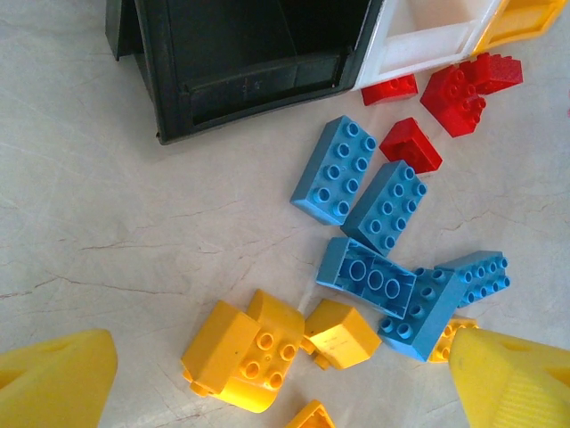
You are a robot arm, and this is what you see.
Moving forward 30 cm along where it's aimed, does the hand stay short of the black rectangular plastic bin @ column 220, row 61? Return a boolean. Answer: false
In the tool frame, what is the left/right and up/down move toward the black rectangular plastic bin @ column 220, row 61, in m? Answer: left: 0.035; up: 0.063
